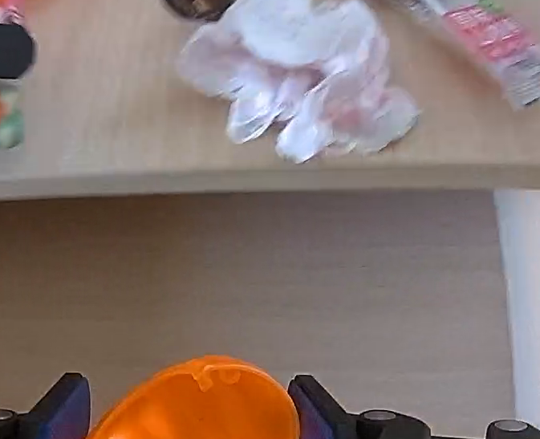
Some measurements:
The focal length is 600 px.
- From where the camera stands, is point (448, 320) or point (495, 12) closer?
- Point (495, 12).
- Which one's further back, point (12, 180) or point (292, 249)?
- Point (292, 249).
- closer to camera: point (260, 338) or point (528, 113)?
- Point (528, 113).
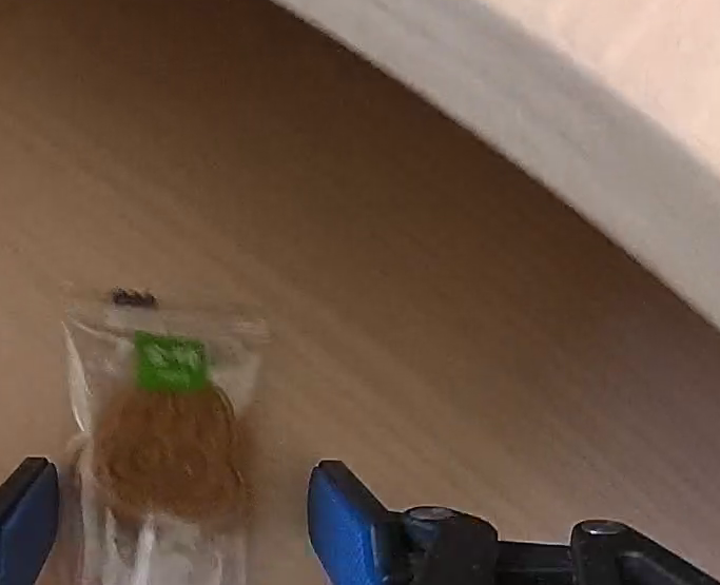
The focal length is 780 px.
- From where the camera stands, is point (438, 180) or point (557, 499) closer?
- Point (557, 499).
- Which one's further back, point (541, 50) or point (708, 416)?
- Point (708, 416).
